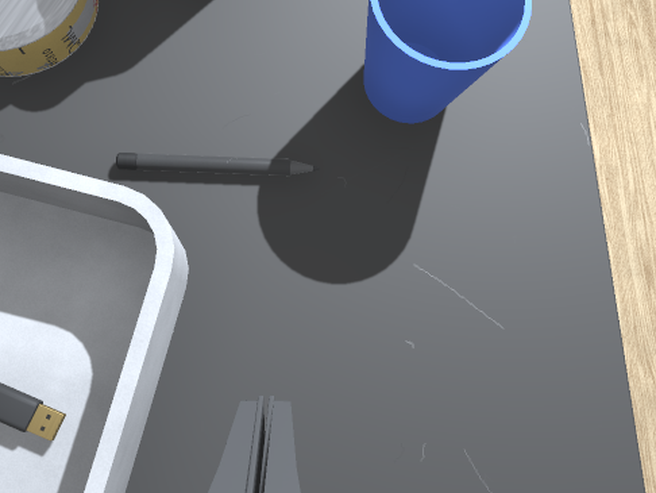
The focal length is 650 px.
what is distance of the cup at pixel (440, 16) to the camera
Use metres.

Depth: 0.322 metres.

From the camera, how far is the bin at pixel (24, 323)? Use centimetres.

30.1 centimetres, roughly.

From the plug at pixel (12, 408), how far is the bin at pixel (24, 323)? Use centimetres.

I'd say 3.9 centimetres.

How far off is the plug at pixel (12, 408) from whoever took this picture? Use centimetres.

Depth: 28.5 centimetres.

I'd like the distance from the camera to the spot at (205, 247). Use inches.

It's about 12.5 inches away.

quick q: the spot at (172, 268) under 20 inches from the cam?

yes

